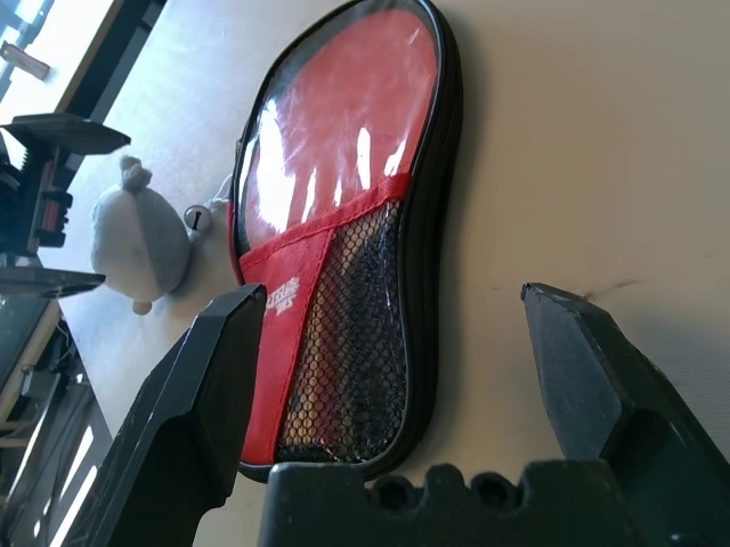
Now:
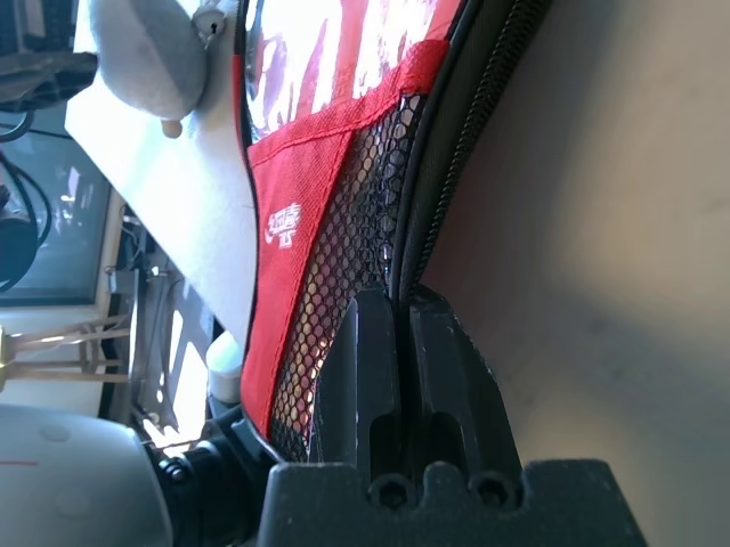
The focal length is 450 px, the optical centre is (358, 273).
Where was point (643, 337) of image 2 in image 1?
out of view
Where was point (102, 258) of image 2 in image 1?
[23, 354]
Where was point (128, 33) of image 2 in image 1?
[127, 238]
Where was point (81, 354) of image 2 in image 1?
out of view
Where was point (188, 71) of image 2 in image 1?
[170, 270]
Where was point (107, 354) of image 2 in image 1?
out of view
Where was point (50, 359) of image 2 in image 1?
out of view
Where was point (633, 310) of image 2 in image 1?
out of view
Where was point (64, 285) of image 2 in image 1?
out of view
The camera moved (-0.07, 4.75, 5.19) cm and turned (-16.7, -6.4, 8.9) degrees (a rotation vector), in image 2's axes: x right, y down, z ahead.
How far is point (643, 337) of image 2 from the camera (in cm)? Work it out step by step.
In image 1: out of view, so can't triangulate
Depth ~ 10.6 cm
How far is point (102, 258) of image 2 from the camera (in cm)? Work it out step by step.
In image 1: (23, 354)
Lens distortion: small
With the camera's turn undone = (23, 354) rotated by (16.7, 6.4, -8.9) degrees = (107, 264)
Parallax in y = 264 - 258 = 6 px, too small to triangulate
Depth ~ 290.7 cm
